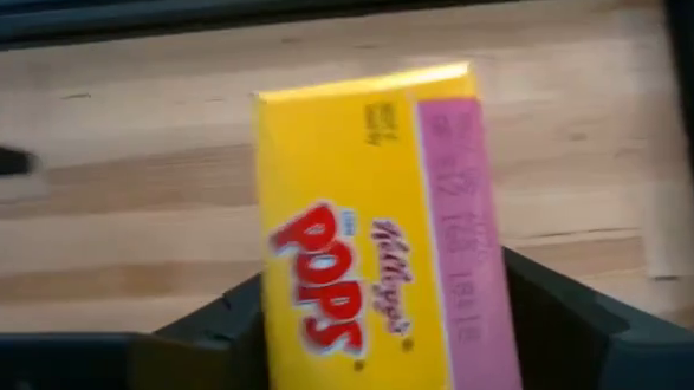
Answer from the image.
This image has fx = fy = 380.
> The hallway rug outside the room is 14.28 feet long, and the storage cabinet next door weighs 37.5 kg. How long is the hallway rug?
14.28 feet
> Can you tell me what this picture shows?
A slightly blurry view of a yellow Kellogg's Pops box with a pink strip down one side, near dark gripper parts and above a light wooden surface.
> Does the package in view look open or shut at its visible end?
It looks shut at the visible end.
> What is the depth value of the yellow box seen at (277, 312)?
Approximately 0.066m
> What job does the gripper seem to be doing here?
Handling a small cereal box
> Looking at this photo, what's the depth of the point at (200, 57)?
Approximately 0.212m
